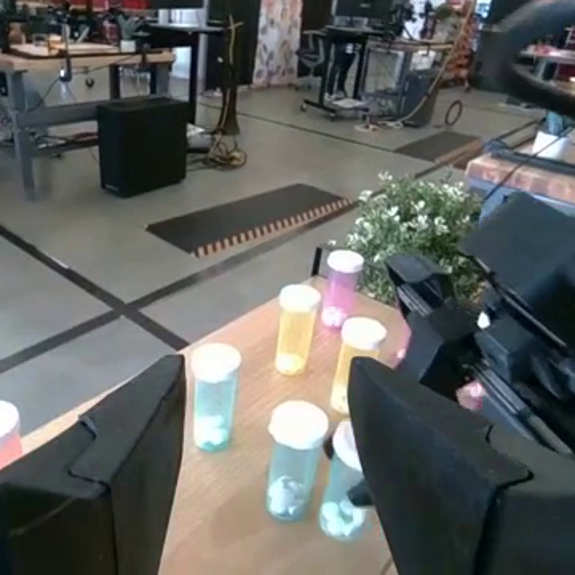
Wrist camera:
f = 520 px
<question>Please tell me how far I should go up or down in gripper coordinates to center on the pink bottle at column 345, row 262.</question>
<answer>Down by 2.4in.</answer>
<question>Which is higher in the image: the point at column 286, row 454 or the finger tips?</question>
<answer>The finger tips.</answer>
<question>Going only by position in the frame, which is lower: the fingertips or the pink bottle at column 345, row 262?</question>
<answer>The fingertips.</answer>
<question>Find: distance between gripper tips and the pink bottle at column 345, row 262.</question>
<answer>12.0in.</answer>
